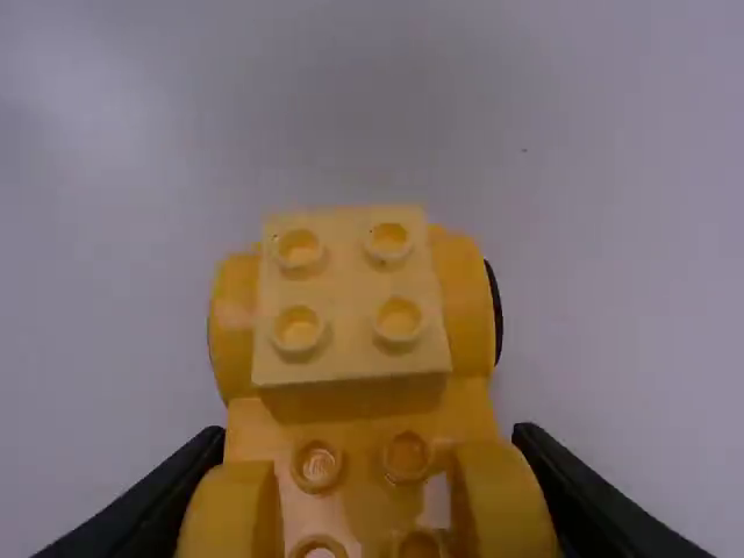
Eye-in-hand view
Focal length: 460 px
(1) distance from fingertips to the pale yellow block @ <348, 338>? In millimeters, please. Reply in plain English.
Solution: 34 millimetres in a straight line.
